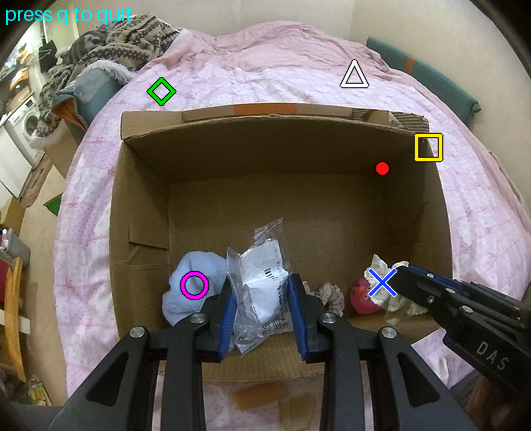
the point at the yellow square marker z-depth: 14.0 cm
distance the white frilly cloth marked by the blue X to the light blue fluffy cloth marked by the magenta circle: 13.9 cm
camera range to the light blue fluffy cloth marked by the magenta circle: 14.8 cm
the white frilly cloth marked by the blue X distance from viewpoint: 12.1 cm
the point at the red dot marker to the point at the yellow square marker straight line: 7.5 cm
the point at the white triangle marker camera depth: 68.3 cm
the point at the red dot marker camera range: 21.2 cm
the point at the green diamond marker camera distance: 41.9 cm
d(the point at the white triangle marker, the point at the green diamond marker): 82.1 cm
